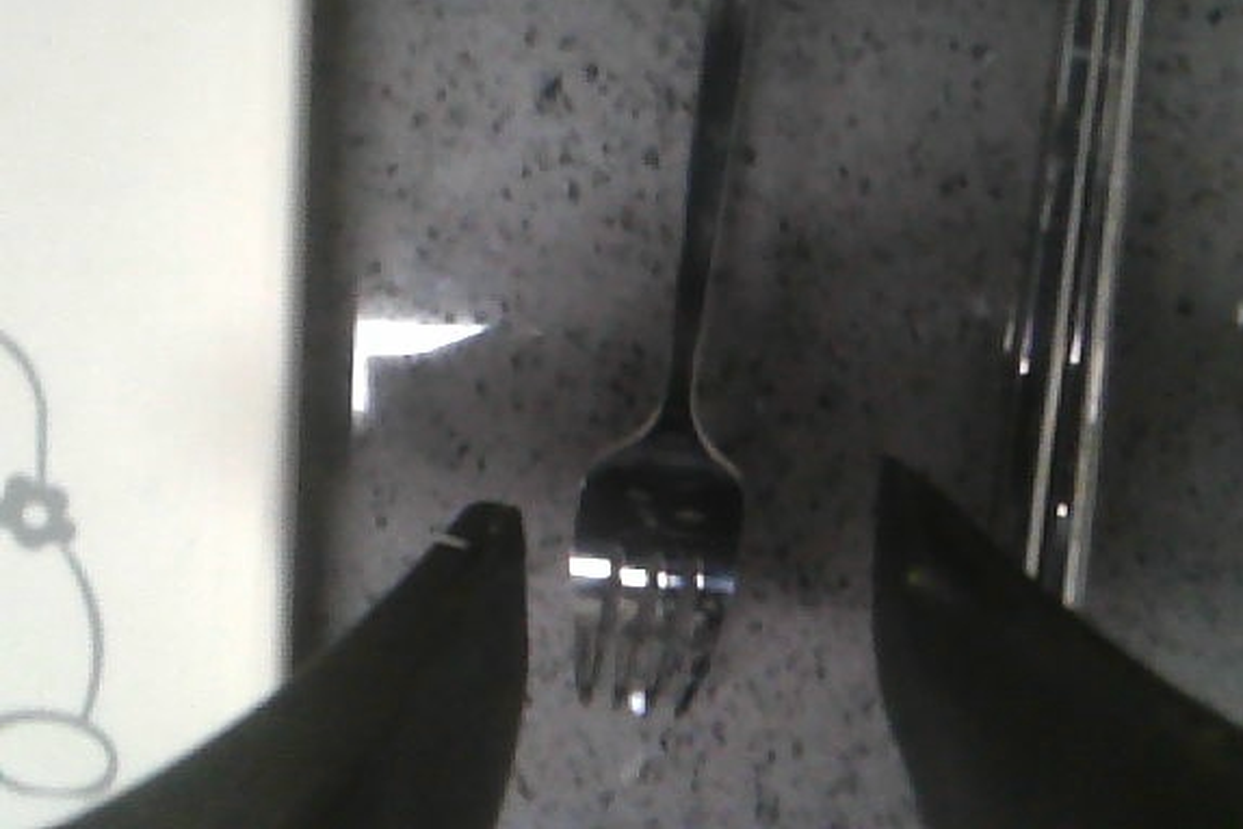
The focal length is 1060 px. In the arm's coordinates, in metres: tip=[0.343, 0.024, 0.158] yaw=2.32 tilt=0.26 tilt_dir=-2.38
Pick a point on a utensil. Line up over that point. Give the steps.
Utensil: at (1062, 332)
Spot straight below the gripper: (711, 468)
Gap right in the image ≈ 0.053 m
Gap up in the image ≈ 0.019 m
Image right, in the arm's axes = (cos(yaw), sin(yaw)) = (cos(2.32), sin(2.32)) = (-0.681, 0.732)
Image up, in the arm's axes = (-sin(yaw), cos(yaw)) = (-0.732, -0.681)
Move = gap right * image right + gap up * image up = 0.053 * (-0.681, 0.732) + 0.019 * (-0.732, -0.681) = (-0.050, 0.026) m
Goal = tip + move = (0.343, 0.024) + (-0.050, 0.026) = (0.293, 0.050) m
Distance to move = sqrt((-0.050)^2 + 0.026^2) = 0.056 m
Lined up to begin with (within 0.02 m)? 0.056 >= 0.02, so no
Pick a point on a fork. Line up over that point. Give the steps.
Fork: at (657, 531)
Spot straight below the gripper: (711, 468)
Gap right in the image ≈ -0.009 m
Gap up in the image ≈ -0.010 m
Image right, in the arm's axes = (cos(yaw), sin(yaw)) = (cos(2.32), sin(2.32)) = (-0.681, 0.732)
Image up, in the arm's axes = (-sin(yaw), cos(yaw)) = (-0.732, -0.681)
Move = gap right * image right + gap up * image up = -0.009 * (-0.681, 0.732) + (-0.010) * (-0.732, -0.681) = (0.013, 0.000) m
Goal = tip + move = (0.343, 0.024) + (0.013, 0.000) = (0.356, 0.024) m
Distance to move = sqrt(0.013^2 + 0.000^2) = 0.013 m
Lined up to begin with (within 0.02 m)? 0.013 < 0.02, so yes
